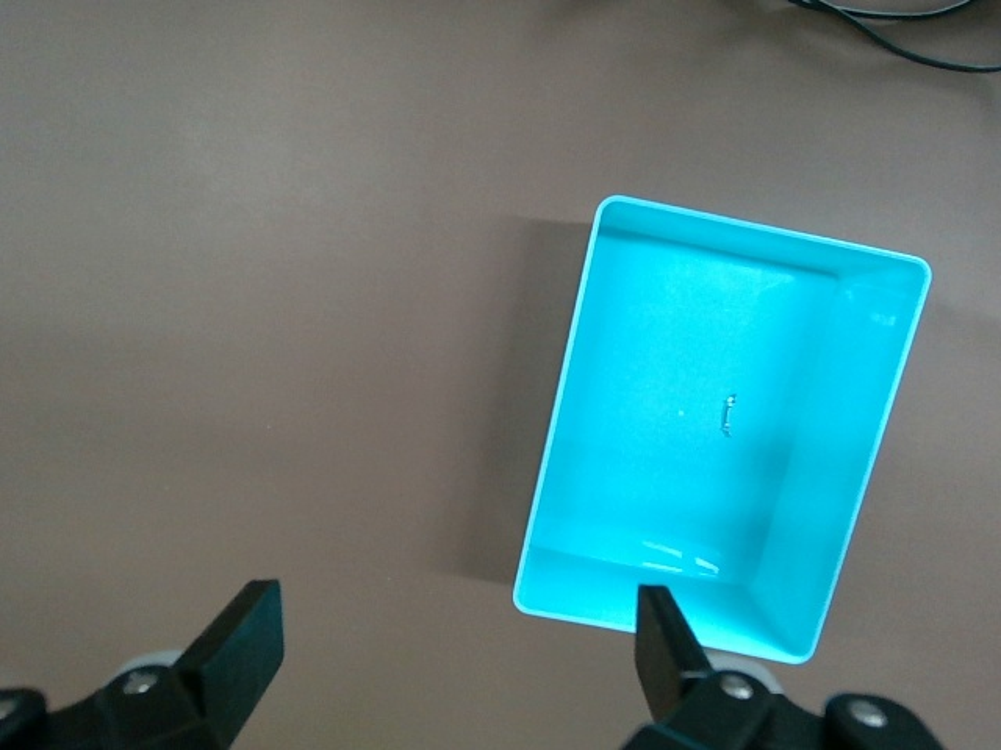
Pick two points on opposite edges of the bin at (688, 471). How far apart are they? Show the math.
Real size ≈ 25.5 cm
Edges: (555, 399), (872, 468)
Size in the image = √((872 - 555)² + (468 - 399)²) = 324 px
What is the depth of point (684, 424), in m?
0.55
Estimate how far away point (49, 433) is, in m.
0.56
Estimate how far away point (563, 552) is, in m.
0.57
